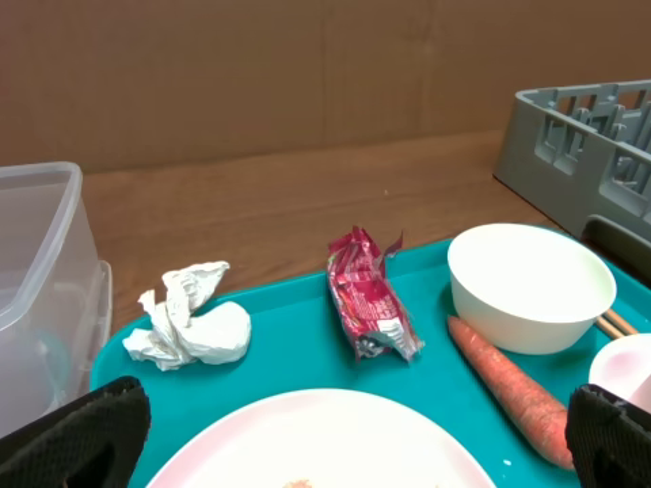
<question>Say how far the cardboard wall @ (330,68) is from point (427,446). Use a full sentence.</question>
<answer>Measured point to point, the cardboard wall @ (330,68) and point (427,446) are 0.488 m apart.</answer>
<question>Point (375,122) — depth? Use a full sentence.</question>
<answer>From where the picture was taken, point (375,122) is about 0.636 m away.</answer>
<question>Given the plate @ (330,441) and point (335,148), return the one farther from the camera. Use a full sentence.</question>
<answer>Given the plate @ (330,441) and point (335,148), the farther one from the lens is point (335,148).</answer>
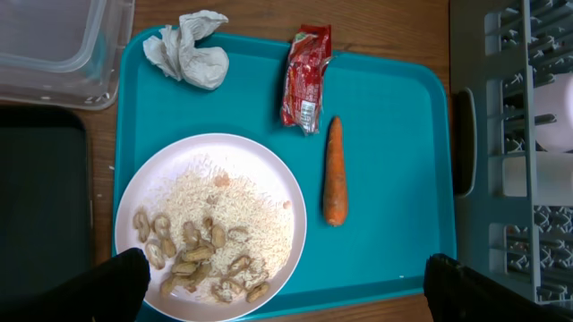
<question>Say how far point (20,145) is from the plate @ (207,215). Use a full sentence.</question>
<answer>Measured point to point, point (20,145) and the plate @ (207,215) are 0.178 m apart.</answer>
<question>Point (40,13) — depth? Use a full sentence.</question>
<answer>From where the picture was taken, point (40,13) is about 0.275 m away.</answer>
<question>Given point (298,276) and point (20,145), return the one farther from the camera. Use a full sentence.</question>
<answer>Given point (298,276) and point (20,145), the farther one from the lens is point (298,276).</answer>
